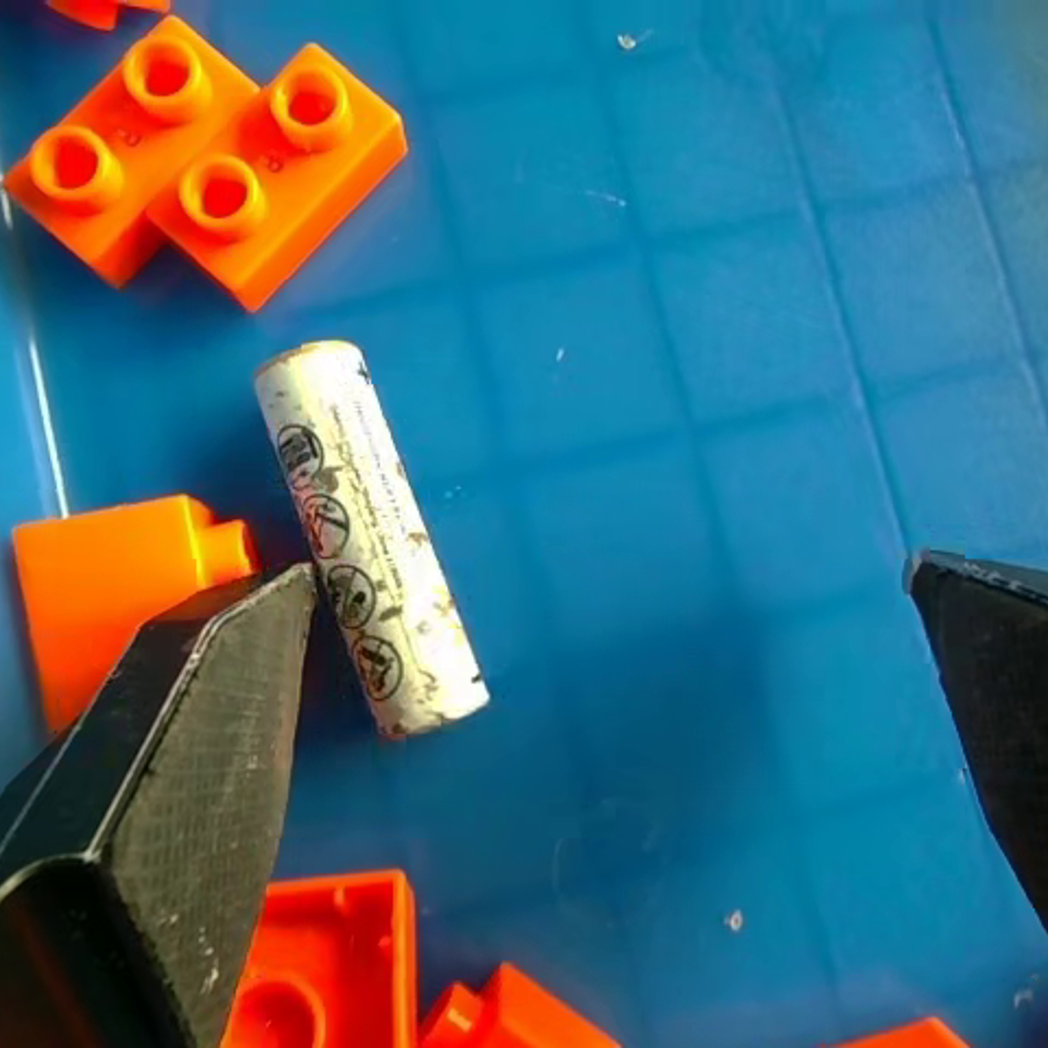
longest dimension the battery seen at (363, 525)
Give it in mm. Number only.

46

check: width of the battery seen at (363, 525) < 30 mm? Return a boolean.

True

